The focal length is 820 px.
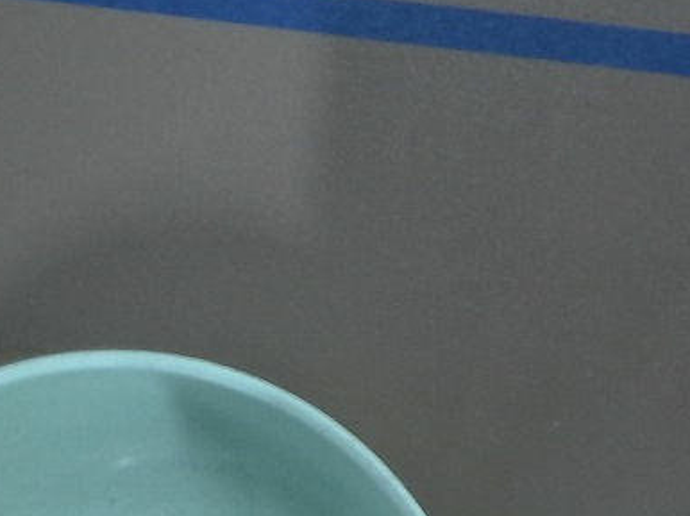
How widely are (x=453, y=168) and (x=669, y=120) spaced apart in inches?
2.12

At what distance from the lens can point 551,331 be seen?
197 mm

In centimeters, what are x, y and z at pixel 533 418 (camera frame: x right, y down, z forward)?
(4.6, 3.9, 19.8)

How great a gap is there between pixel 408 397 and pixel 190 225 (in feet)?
0.222

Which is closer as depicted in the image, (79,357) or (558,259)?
(79,357)

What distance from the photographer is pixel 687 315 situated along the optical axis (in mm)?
195

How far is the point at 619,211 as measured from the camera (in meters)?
0.196

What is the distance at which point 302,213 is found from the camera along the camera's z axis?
0.202m

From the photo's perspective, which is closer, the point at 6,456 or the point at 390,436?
the point at 6,456

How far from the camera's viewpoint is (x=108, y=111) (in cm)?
20.6

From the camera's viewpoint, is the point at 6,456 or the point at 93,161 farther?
the point at 93,161

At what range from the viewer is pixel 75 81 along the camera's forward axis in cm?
20.7

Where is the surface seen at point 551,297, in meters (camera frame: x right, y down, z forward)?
(0.050, 0.010, 0.197)

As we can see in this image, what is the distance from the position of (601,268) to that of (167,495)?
11.5cm

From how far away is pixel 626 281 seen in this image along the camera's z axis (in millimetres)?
196

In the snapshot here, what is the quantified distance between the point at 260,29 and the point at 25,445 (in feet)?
0.356

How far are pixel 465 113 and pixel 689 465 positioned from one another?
10.1 cm

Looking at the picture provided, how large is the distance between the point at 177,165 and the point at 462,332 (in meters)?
0.081

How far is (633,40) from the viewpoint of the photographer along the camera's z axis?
0.196 metres

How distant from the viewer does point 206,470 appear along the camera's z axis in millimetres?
187

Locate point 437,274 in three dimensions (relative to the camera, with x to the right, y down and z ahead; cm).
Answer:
(2.2, 0.4, 20.0)
